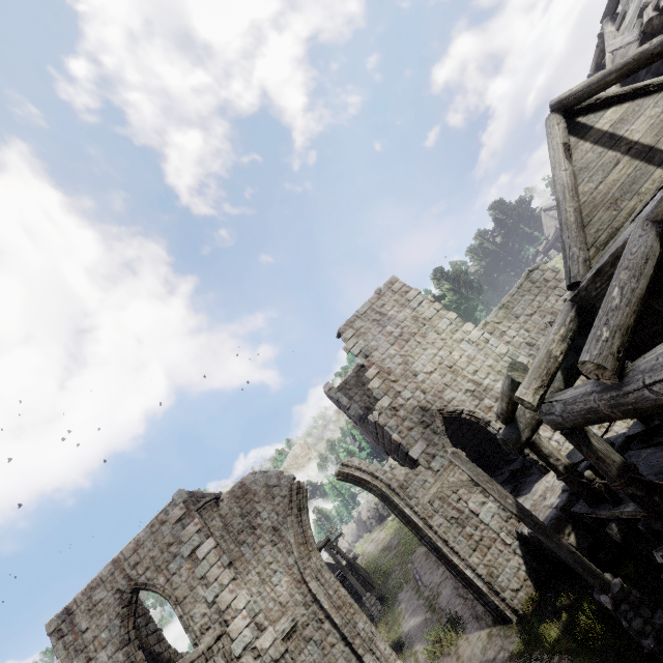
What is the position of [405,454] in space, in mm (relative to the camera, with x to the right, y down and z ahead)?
(2924, 4846, 13086)

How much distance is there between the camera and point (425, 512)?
38.0 ft

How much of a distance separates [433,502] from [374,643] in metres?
4.49

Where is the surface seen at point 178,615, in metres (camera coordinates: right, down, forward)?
(-5.04, 9.38, 10.93)

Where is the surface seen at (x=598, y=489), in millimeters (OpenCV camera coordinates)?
(5234, 3100, 6504)

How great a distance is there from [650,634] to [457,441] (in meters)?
11.7

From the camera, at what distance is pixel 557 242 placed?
4509 cm

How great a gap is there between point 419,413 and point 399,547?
20378mm

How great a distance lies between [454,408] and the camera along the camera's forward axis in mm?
12961

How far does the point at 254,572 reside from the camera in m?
11.5

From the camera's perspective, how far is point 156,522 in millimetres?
12430

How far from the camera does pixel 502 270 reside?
211 ft

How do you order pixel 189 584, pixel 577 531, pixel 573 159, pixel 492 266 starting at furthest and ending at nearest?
pixel 492 266 > pixel 189 584 > pixel 577 531 > pixel 573 159

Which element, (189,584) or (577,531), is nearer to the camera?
(577,531)

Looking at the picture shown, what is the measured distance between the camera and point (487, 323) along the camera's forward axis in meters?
15.7

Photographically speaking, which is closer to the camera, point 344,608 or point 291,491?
point 344,608

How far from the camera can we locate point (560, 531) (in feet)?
28.9

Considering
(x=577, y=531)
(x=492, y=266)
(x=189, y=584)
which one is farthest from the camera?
(x=492, y=266)

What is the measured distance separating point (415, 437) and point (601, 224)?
8.84 meters

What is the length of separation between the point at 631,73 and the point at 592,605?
40.1 ft

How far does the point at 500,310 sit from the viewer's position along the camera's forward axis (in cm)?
1588

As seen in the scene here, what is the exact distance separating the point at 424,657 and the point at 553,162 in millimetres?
16938

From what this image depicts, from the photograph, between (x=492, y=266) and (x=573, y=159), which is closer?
(x=573, y=159)
